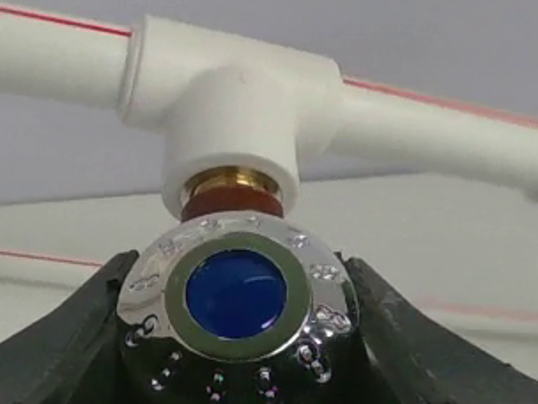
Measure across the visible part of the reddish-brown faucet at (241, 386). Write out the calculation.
Physical span ~ 3.2 cm
Edges: (135, 386), (338, 386)
Span in pixels = 338 - 135 = 203 px
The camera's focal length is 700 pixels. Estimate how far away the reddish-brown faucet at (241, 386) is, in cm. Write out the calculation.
Distance = focal length * physical span / span in pixels = 700 * 3.2 / 203 = 11.0 cm
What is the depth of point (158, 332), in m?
0.11
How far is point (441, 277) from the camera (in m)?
0.75
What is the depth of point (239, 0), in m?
0.54
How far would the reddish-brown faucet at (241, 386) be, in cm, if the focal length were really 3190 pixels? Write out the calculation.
Distance = focal length * physical span / span in pixels = 3190 * 3.2 / 203 = 50.3 cm
